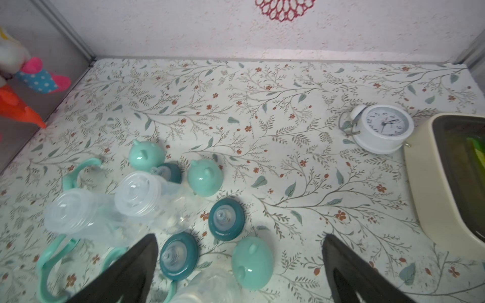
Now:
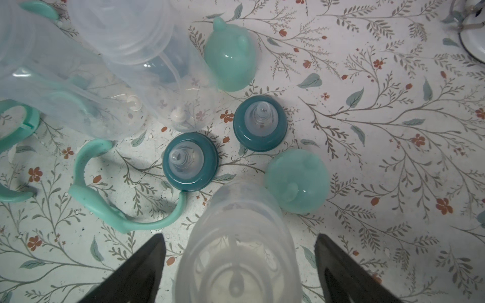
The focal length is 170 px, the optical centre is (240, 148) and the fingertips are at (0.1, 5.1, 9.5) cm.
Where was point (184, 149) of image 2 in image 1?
[172, 248]
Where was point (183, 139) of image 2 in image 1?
[173, 239]
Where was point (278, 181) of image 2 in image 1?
[236, 266]
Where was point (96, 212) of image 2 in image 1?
out of view
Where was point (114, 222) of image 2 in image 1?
out of view
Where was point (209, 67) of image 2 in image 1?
[190, 186]
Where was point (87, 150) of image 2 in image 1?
[109, 256]
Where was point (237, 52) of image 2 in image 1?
[205, 177]
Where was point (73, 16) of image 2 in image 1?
[115, 202]
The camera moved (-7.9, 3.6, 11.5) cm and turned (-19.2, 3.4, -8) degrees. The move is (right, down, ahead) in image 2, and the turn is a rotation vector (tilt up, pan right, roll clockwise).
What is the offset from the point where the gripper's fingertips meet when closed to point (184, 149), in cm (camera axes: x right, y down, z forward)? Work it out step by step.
Match in image 1: (172, 248)
Lens distortion: small, but non-square pixels can throw off triangulation
Depth ≈ 19.6 cm
Right of the camera = (x - centre x) · depth / focal length = (184 - 240) · 19.6 / 170 = -6.5 cm
Down from the camera = (y - centre y) · depth / focal length = (149 - 148) · 19.6 / 170 = 0.1 cm
Offset = (right, down, depth) - fingertips = (-6.5, 0.1, 19.6) - (0.1, 5.1, 9.5) = (-6.6, -5.0, 10.1) cm
If I closed now, would that point be between the fingertips? no
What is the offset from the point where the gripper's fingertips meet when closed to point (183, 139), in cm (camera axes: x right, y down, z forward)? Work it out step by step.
Match in image 1: (173, 239)
Lens distortion: small, but non-square pixels can throw off triangulation
Depth ≈ 20.2 cm
Right of the camera = (x - centre x) · depth / focal length = (183 - 240) · 20.2 / 170 = -6.8 cm
Down from the camera = (y - centre y) · depth / focal length = (139 - 148) · 20.2 / 170 = -1.1 cm
Offset = (right, down, depth) - fingertips = (-6.8, -1.1, 20.2) - (0.1, 5.1, 9.5) = (-6.9, -6.2, 10.7) cm
If I closed now, would that point be between the fingertips? no
